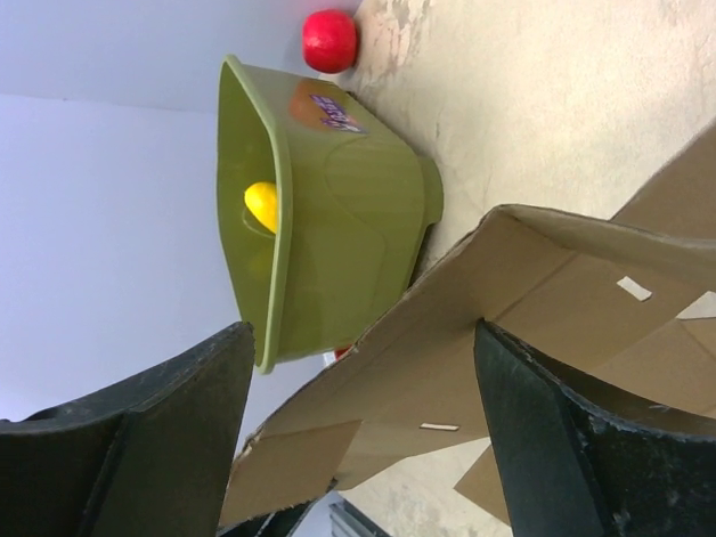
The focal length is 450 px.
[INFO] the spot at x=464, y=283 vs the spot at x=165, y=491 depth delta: 4.1 centimetres
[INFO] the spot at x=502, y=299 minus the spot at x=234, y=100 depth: -50.0 centimetres
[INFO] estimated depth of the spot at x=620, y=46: 26.4 centimetres
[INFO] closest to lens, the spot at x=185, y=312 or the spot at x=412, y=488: The spot at x=412, y=488
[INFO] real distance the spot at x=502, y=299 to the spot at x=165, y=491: 10.3 centimetres
